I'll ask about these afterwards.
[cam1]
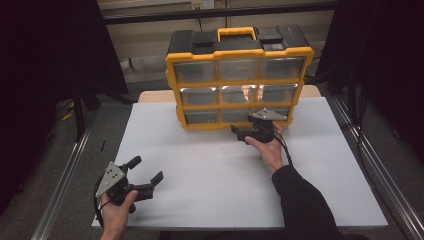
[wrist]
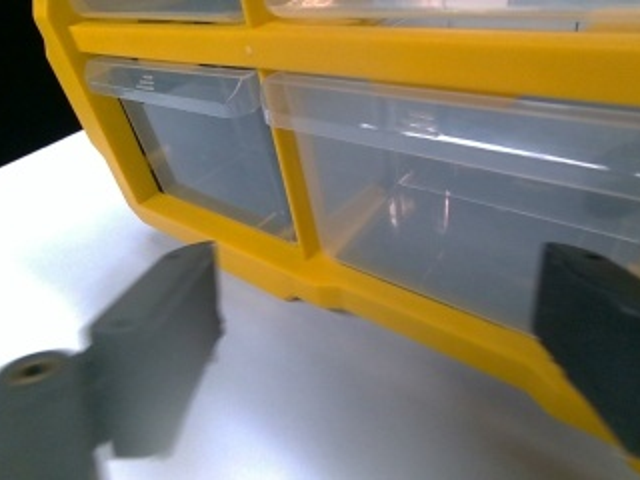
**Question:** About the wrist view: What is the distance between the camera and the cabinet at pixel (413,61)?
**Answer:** 106 mm or so.

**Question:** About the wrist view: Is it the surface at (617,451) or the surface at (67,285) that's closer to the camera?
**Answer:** The nearer one is the surface at (617,451).

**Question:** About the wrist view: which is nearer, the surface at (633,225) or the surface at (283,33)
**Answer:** The surface at (633,225) is in front.

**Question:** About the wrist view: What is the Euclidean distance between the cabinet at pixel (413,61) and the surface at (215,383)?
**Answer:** Around 142 mm, point to point.

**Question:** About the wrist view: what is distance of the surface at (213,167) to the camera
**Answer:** 208 mm or so.

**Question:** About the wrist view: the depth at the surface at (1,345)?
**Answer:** It's about 218 mm away.

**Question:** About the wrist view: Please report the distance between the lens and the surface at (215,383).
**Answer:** Close to 179 mm.

